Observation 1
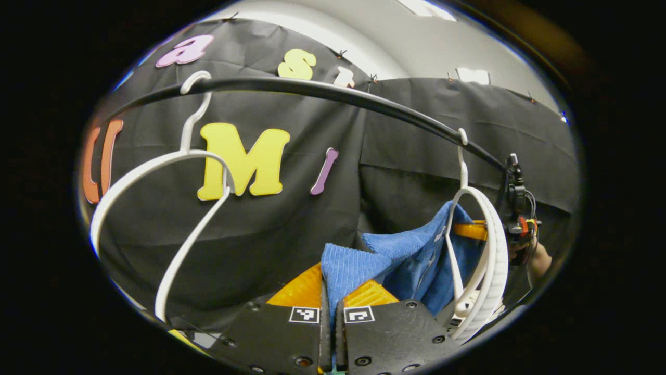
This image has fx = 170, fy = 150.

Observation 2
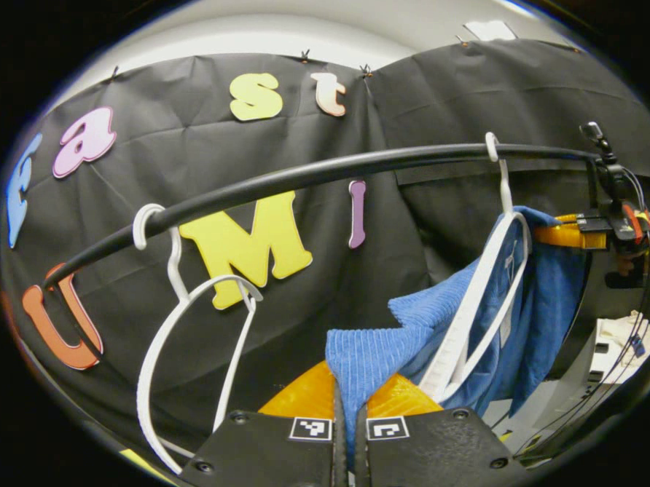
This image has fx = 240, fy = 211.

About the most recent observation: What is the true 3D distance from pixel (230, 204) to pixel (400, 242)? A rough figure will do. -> 36 in.
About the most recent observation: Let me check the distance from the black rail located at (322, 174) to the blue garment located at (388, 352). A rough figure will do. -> 5 in.
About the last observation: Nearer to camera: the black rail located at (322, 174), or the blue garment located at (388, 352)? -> The blue garment.
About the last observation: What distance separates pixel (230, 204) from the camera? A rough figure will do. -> 6 in.
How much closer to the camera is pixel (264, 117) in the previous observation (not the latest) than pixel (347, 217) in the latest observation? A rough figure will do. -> 11 in.
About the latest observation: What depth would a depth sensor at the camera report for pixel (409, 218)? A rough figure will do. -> 39 in.
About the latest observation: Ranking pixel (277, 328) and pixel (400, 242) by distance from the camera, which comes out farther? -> Pixel (400, 242).
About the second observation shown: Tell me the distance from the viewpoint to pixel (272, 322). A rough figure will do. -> 24 in.
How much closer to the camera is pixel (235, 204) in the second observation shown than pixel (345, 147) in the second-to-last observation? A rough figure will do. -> 28 in.
